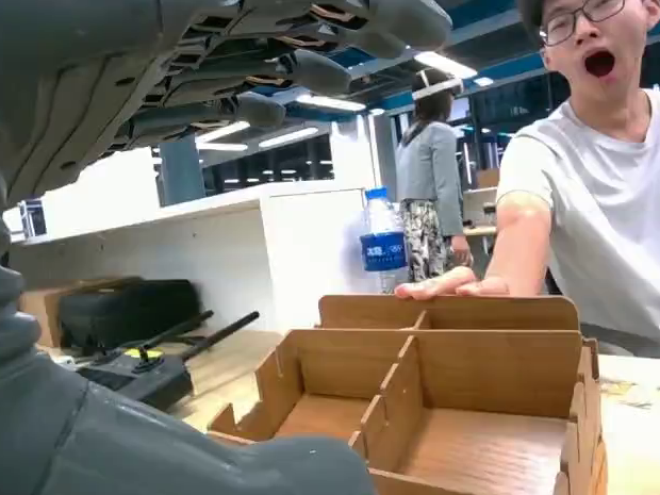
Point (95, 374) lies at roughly 57.5 cm from the camera.
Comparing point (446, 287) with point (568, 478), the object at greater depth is point (446, 287).
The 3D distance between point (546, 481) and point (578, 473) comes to 3.2 cm.
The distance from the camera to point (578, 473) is 20.1 cm.
